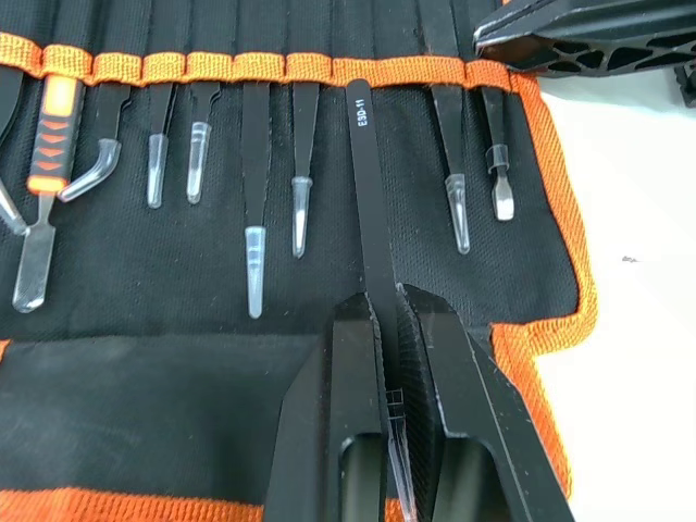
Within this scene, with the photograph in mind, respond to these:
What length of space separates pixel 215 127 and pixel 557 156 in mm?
113

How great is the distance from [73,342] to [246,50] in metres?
0.10

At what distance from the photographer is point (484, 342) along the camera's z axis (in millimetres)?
119

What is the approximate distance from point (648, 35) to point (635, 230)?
62 millimetres

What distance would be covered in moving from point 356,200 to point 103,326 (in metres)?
0.08

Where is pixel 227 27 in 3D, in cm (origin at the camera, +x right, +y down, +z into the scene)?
(-4.1, -7.9, 14.4)

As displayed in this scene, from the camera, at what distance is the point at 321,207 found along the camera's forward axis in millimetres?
131

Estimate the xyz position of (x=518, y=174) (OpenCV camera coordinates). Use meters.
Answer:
(0.056, -0.028, 0.140)

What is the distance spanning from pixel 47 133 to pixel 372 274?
10.5 cm

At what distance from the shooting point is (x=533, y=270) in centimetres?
13.0

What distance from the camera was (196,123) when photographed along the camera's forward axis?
133 millimetres

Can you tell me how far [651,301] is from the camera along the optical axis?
14.1 centimetres

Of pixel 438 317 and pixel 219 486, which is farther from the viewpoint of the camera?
pixel 219 486

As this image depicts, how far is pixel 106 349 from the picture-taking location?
11.3cm

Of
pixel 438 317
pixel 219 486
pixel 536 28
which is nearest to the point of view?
pixel 438 317

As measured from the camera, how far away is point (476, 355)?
0.07 meters

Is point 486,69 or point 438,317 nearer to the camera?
point 438,317

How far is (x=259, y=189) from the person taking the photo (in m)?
0.13

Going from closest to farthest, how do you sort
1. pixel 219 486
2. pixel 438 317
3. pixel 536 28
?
pixel 438 317 < pixel 219 486 < pixel 536 28

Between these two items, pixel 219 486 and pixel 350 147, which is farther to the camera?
pixel 350 147

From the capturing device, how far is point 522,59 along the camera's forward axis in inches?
5.63

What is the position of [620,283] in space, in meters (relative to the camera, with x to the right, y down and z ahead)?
(0.092, 0.008, 0.142)

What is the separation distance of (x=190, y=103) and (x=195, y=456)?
0.10m
